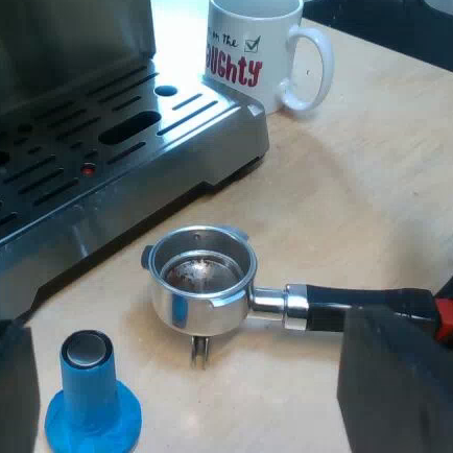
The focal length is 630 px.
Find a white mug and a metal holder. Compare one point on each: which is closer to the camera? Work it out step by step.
White mug: pixel (260, 44), depth ≈ 53.4 cm
Metal holder: pixel (201, 278), depth ≈ 36.1 cm
Depths: 36.1 < 53.4
Closer: metal holder
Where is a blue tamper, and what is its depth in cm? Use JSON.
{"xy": [91, 396], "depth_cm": 30.0}
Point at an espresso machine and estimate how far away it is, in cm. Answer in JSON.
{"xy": [18, 161], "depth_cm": 42.9}
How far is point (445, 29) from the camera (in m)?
1.08
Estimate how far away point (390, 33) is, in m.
1.08
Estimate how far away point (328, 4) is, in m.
1.16
